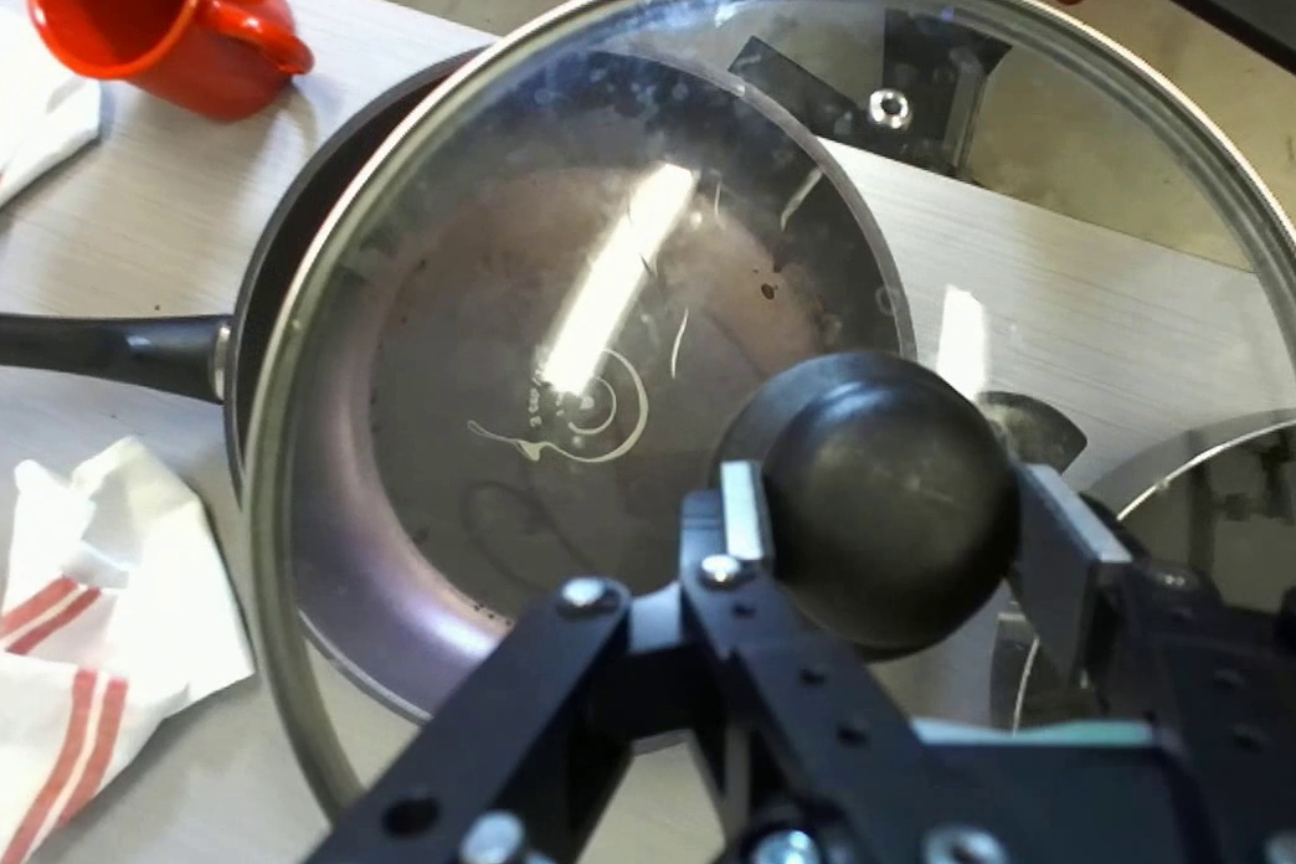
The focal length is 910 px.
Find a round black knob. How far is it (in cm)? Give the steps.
Location: (878, 450)
Edges: (816, 359), (949, 634)
Apparent span = √((949 - 816)² + (634 - 359)²) = 305 px
Actual span ≈ 5.5 cm
Depth = focal length × actual span / apparent span = 910 × 5.5 / 305 = 16.4 cm
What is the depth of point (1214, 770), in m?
0.083
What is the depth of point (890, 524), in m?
0.155
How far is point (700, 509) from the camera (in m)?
0.152
